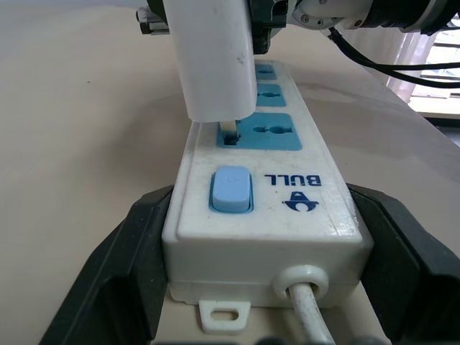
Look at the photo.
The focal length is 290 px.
1. Jaw opening for the rounded blue switch?
1.1 centimetres
2. How far is it from the power strip at (262, 221) over to the rounded blue switch at (231, 190)?
1.3 centimetres
